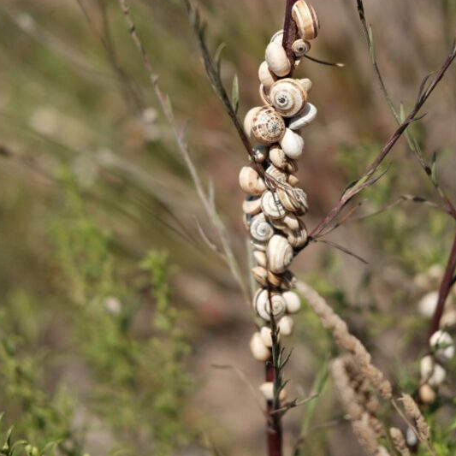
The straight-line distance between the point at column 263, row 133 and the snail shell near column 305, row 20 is 1.7 inches.
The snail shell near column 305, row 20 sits 14.7 inches from the camera.
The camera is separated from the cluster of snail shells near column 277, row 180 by 15.6 inches.
